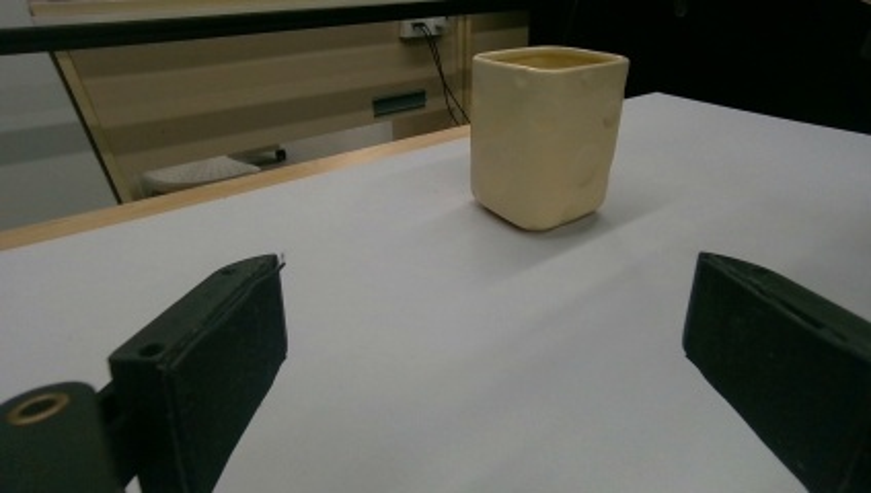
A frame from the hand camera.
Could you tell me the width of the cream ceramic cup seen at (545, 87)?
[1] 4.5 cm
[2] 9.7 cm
2
